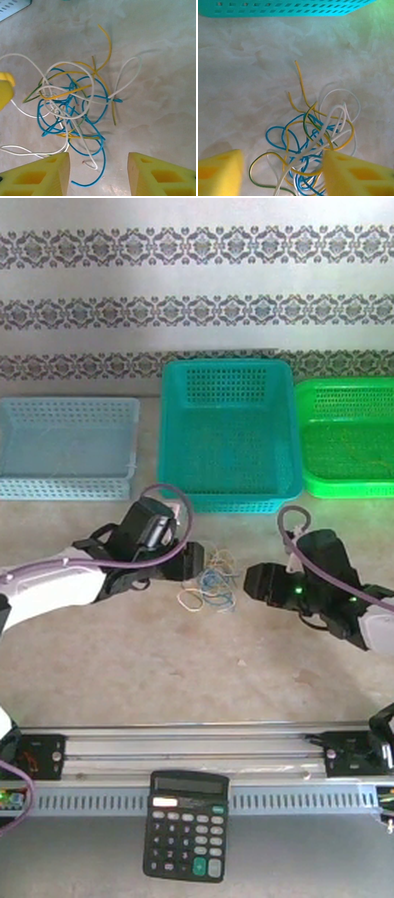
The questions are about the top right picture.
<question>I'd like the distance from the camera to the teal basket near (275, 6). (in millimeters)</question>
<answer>152mm.</answer>
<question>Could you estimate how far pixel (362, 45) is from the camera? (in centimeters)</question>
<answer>24.9cm.</answer>
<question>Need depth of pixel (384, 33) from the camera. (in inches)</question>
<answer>11.1in.</answer>
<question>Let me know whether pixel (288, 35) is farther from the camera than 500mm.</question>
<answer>No.</answer>
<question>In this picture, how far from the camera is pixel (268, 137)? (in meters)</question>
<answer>0.156m.</answer>
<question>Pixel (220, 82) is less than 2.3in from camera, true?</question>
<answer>No.</answer>
